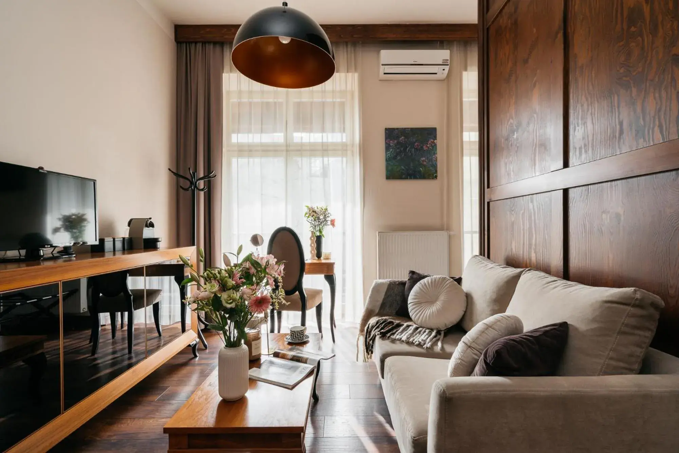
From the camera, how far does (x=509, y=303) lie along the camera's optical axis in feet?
5.88

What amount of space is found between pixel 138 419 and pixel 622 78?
2725 mm

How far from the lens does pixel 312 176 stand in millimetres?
3896

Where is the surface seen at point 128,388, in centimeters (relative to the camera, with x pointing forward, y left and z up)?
(207, 118, -91)

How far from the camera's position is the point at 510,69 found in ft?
7.47

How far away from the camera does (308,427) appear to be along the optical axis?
6.22 feet

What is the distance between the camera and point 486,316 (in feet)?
6.10

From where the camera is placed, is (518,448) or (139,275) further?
(139,275)

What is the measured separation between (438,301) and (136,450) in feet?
5.47

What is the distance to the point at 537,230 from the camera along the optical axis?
1982 millimetres

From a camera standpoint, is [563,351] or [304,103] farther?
[304,103]

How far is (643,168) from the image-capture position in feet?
4.21

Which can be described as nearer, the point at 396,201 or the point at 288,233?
the point at 288,233

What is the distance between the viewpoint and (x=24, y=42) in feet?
6.56

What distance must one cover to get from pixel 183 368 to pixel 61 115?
6.05ft

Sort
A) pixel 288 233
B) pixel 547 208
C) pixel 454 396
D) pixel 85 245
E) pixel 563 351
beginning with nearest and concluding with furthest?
pixel 454 396 → pixel 563 351 → pixel 547 208 → pixel 85 245 → pixel 288 233

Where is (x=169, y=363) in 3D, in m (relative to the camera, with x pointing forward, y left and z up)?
(2.77, 1.27, -1.03)

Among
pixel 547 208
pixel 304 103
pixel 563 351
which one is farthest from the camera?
pixel 304 103

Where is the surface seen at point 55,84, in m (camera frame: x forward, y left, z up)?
(2.22, 1.71, 0.85)

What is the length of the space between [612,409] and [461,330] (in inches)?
45.2

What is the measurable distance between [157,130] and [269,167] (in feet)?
3.62

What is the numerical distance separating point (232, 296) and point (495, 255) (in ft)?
6.22

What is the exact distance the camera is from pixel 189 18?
3.65 metres
